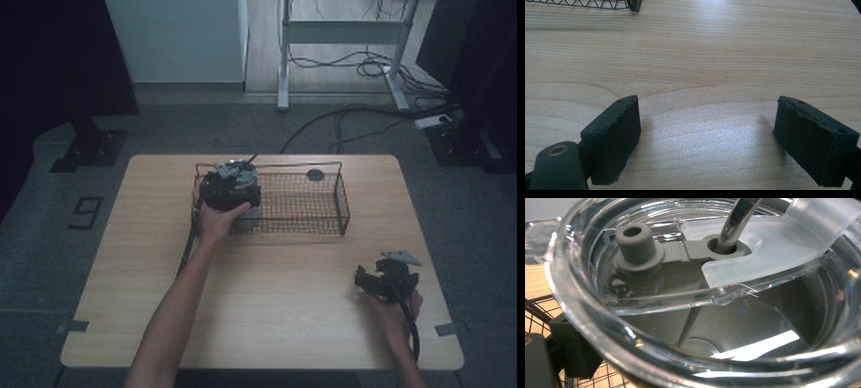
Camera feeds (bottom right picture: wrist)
Tell me: the spot at pixel (539, 277) or the spot at pixel (602, 371), which is nearer the camera? Tell me briefly.
Answer: That would be the spot at pixel (602, 371).
Say the depth of the spot at pixel (534, 294). Answer in millimetres. Tell me briefly.
Answer: Roughly 226 mm.
Give the depth of the spot at pixel (601, 378) relative to the camera. Answer in millimetres. Tell me briefly.
Answer: 167 mm, roughly.
Tell me how far into the scene the spot at pixel (602, 372) sits, measured from the camera. Answer in millimetres. Tell me briefly.
Answer: I'd estimate 171 mm.
Give an estimate of the distance between the spot at pixel (602, 371) and the spot at pixel (539, 277). Answer in millimetres. Tell me briefly.
Answer: Roughly 179 mm in a straight line.
Measure the straight-line distance from the spot at pixel (601, 378) to the spot at pixel (602, 372). Answer in millimetres. Tell me briefly.
Answer: It's about 6 mm.
